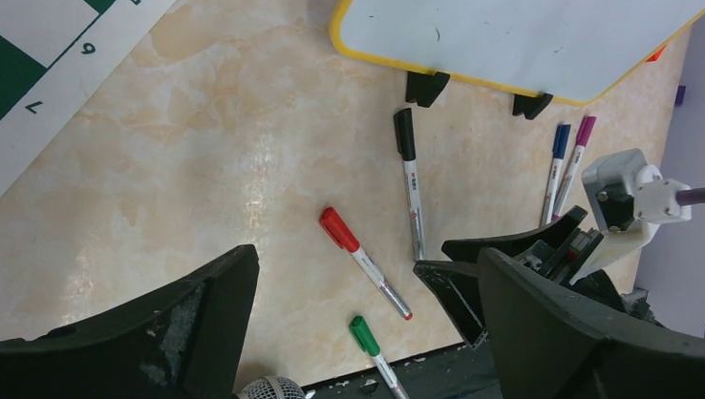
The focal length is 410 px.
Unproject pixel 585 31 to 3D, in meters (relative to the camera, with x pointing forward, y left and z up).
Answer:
(0.337, -0.194, 0.140)

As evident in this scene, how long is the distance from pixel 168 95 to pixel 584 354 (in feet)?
0.770

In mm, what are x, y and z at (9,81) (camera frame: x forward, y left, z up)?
(195, 160, 55)

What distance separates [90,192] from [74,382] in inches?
7.54

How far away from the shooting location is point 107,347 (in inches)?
2.68

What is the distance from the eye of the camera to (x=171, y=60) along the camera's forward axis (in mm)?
233

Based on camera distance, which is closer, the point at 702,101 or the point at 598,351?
the point at 598,351

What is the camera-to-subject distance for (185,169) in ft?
0.814

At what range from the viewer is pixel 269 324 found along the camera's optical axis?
300mm

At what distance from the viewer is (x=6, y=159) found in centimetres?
20.0

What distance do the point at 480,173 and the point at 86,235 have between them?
1.083 ft

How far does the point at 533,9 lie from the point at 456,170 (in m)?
0.148

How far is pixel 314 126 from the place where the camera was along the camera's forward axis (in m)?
0.293

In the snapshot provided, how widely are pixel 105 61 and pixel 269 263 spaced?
6.13 inches

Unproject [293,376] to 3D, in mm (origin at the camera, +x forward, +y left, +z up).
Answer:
(321, 46, -138)

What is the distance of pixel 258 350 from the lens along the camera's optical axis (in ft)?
0.979

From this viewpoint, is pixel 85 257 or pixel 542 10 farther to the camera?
pixel 542 10

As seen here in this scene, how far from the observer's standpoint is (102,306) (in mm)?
235

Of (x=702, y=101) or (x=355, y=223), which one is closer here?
(x=355, y=223)

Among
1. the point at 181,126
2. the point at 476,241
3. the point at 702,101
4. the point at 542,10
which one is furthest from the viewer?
the point at 702,101

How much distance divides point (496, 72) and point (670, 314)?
0.681 metres

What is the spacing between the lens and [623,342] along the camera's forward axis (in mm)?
68

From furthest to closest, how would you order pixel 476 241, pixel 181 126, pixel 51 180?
pixel 476 241, pixel 181 126, pixel 51 180
